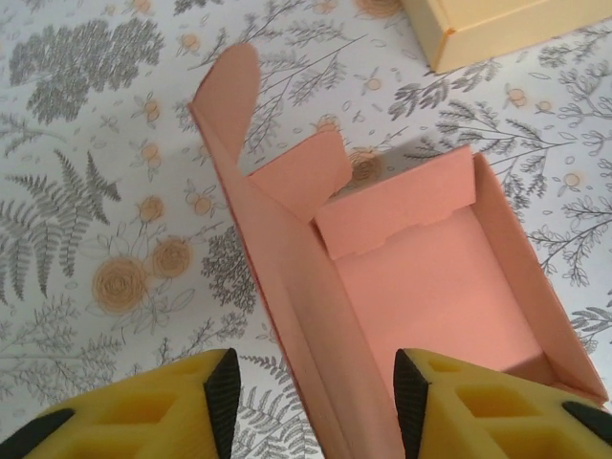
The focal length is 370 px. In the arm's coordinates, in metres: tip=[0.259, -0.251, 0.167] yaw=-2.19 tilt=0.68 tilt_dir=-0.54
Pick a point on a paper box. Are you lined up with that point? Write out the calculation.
Paper box: pixel (417, 260)
Going straight down, the gripper lands at: (330, 335)
Gap right in the picture ≈ 0.058 m
Gap up in the picture ≈ 0.046 m
Picture right, in the arm's axes = (cos(yaw), sin(yaw)) = (cos(-2.19), sin(-2.19)) = (-0.580, -0.814)
Picture up, in the arm's axes = (-sin(yaw), cos(yaw)) = (0.814, -0.580)
Move = gap right × picture right + gap up × picture up = 0.058 × (-0.580, -0.814) + 0.046 × (0.814, -0.580) = (0.004, -0.074) m
New position = tip + move = (0.259, -0.251) + (0.004, -0.074) = (0.263, -0.325) m
Length of the move = √(0.004² + (-0.074)²) = 0.074 m
Lined up (within 0.02 m)? 0.074 ≥ 0.02, so no
